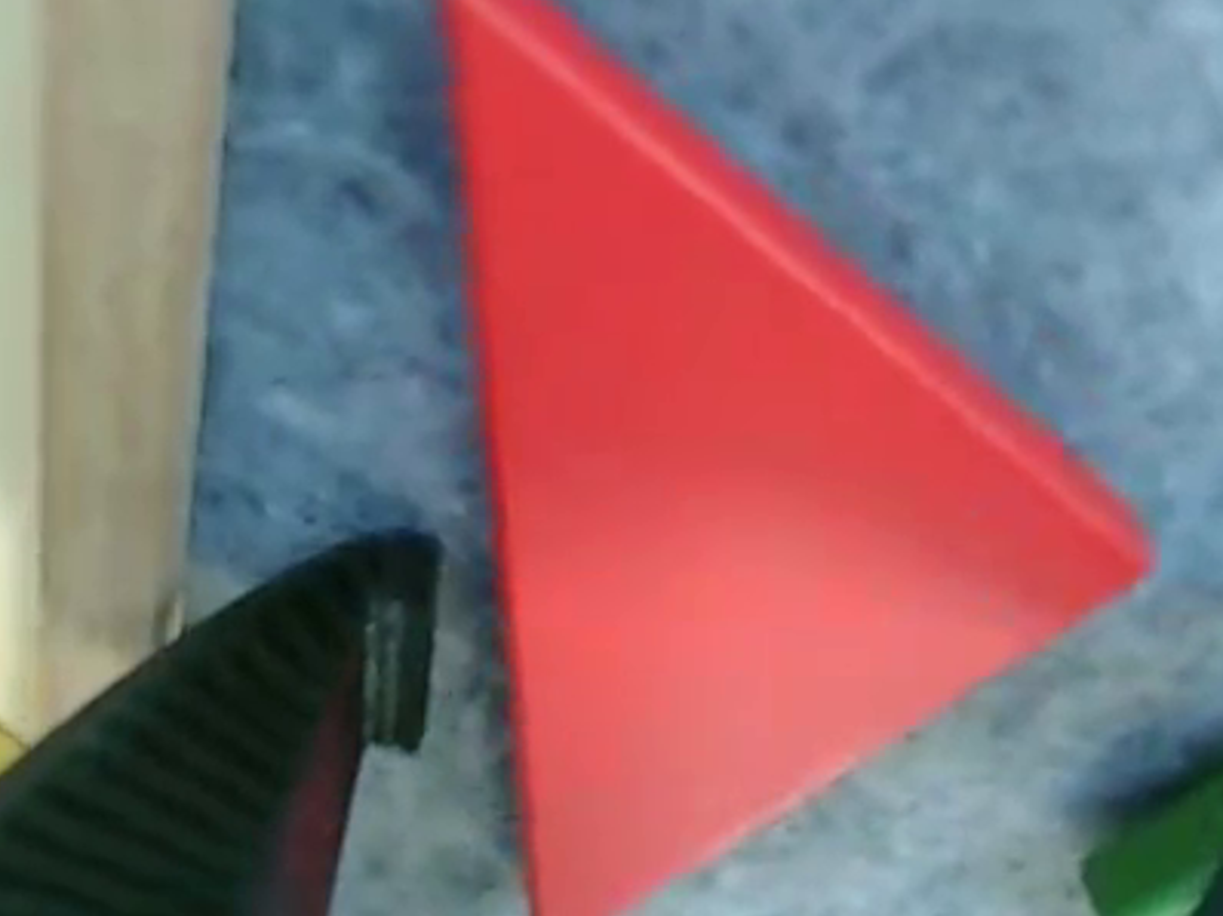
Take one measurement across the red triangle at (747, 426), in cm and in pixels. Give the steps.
Real size ≈ 3.7 cm
Edge pixels: (490, 451), (1007, 402)
Size in the image = sqrt((1007 - 490)^2 + (451 - 402)^2) = 519 px
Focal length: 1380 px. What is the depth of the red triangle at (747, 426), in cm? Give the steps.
Depth = focal length * real size / size in the image = 1380 * 3.7 / 519 = 9.8 cm
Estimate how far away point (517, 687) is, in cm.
11.0
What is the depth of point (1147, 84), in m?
0.091
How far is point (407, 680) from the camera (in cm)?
10.9
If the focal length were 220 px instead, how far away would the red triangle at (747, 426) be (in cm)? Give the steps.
Depth = focal length * real size / size in the image = 220 * 3.7 / 519 = 1.6 cm
